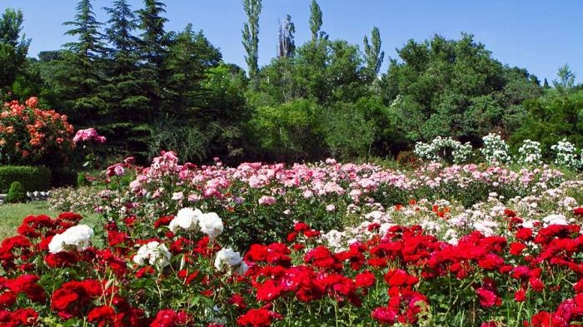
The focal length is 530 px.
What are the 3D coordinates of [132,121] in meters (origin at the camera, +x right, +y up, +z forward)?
(-5.94, 1.59, 19.81)

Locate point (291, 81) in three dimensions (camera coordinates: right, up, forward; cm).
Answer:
(-2, 473, 3069)

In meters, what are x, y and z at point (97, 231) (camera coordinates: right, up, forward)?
(-1.57, -0.55, 4.30)

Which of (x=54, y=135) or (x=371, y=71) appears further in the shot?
(x=371, y=71)

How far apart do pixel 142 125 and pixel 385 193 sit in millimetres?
12682

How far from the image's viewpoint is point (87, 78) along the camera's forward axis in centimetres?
1956

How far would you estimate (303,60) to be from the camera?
30594 mm

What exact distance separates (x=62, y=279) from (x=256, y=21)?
35.9 meters

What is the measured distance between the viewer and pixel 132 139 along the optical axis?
18.7m

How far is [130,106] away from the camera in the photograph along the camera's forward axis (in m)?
19.2

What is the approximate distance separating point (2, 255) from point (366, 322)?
177 centimetres

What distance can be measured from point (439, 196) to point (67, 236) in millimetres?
7408

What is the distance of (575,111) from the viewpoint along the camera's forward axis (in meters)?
16.5

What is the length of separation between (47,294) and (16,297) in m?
0.13

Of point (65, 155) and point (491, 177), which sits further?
point (65, 155)

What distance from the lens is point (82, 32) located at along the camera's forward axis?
65.6 feet

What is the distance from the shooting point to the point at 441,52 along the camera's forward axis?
28406mm

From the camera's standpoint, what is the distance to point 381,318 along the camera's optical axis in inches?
76.8

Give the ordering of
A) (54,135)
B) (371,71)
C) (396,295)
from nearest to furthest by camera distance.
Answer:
(396,295) < (54,135) < (371,71)

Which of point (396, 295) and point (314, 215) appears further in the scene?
point (314, 215)

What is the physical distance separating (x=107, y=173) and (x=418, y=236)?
345cm

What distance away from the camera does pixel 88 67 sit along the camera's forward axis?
64.8ft

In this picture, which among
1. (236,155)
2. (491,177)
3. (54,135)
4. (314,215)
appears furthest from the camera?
(236,155)
